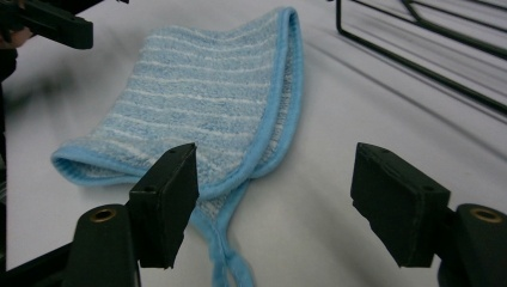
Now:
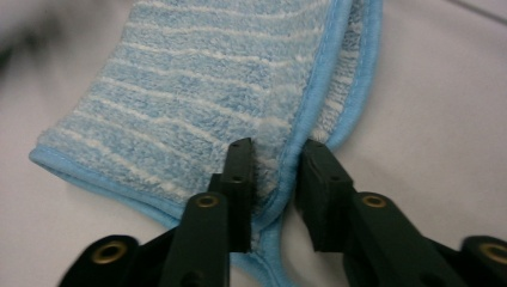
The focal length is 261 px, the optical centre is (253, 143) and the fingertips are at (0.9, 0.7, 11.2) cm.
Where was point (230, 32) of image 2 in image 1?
[206, 82]
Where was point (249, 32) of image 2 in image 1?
[219, 82]
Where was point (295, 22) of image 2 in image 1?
[251, 75]
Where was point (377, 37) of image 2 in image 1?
[301, 85]
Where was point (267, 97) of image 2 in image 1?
[233, 121]
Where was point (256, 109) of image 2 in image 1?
[225, 128]
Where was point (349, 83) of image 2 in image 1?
[286, 112]
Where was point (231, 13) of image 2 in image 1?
[207, 69]
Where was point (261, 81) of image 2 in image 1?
[228, 112]
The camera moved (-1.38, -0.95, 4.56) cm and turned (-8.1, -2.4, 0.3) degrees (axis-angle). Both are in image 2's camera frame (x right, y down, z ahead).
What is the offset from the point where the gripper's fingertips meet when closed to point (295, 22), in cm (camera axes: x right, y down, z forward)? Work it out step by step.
Same point in image 1: (251, 75)
Lens distortion: small
With the camera's turn undone = (251, 75) rotated by (8.1, 2.4, -0.3) degrees = (262, 34)
Parallax in x = 262 - 295 = -33 px
Pixels from centre = 262 - 253 = 9 px
Depth = (focal length * move right - pixels from centre * move ahead) / parallax = (261 * (-1.38) - 9 * 4.56) / (-33) = (-360.18 - 41.04) / (-33) = -401.22 / (-33) = 12.2 cm
Right of the camera = (x - centre x) * depth / focal length = (295 - 253) * 12.2 / 261 = 2.0 cm
Down from the camera = (y - centre y) * depth / focal length = (22 - 143) * 12.2 / 261 = -5.7 cm
From the fingertips = (right, down, depth) - fingertips = (2.0, -5.7, 12.2) - (0.9, 0.7, 11.2) = (1.1, -6.4, 1.0) cm
Between the fingers? no
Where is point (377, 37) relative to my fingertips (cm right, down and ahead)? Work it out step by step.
Same point in image 1: (301, 85)
Lens distortion: small
With the camera's turn undone = (301, 85) rotated by (8.1, 2.4, -0.3) degrees = (314, 44)
Parallax in x = 314 - 377 = -63 px
Pixels from centre = 314 - 253 = 61 px
Depth = (focal length * move right - pixels from centre * move ahead) / parallax = (261 * (-1.38) - 61 * 4.56) / (-63) = (-360.18 - 278.16) / (-63) = -638.34 / (-63) = 10.1 cm
Right of the camera = (x - centre x) * depth / focal length = (377 - 253) * 10.1 / 261 = 4.8 cm
Down from the camera = (y - centre y) * depth / focal length = (37 - 143) * 10.1 / 261 = -4.1 cm
From the fingertips = (right, down, depth) - fingertips = (4.8, -4.1, 10.1) - (0.9, 0.7, 11.2) = (3.9, -4.8, -1.1) cm
Between the fingers? no
